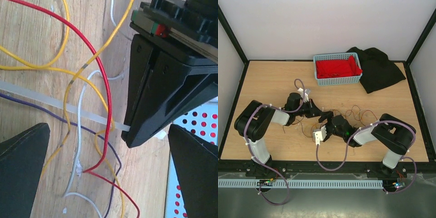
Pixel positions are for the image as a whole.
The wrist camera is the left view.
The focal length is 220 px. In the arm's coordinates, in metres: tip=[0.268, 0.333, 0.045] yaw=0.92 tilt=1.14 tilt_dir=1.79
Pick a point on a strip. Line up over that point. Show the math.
Strip: at (19, 89)
Spot straight below the gripper: (69, 123)
Offset right in the picture ≈ -0.040 m
Offset up in the picture ≈ 0.028 m
Picture right, in the arm's axes = (cos(yaw), sin(yaw)) = (cos(0.92), sin(0.92)) = (0.606, 0.796)
Picture up, in the arm's axes = (-sin(yaw), cos(yaw)) = (-0.796, 0.606)
Move = offset right × picture right + offset up × picture up = -0.040 × (0.606, 0.796) + 0.028 × (-0.796, 0.606) = (-0.047, -0.015) m
Target = tip + move = (0.268, 0.333) + (-0.047, -0.015) = (0.221, 0.318) m
Distance to move = √((-0.047)² + (-0.015)²) = 0.049 m
Lined up already (within 0.02 m)? 0.049 ≥ 0.02, so no
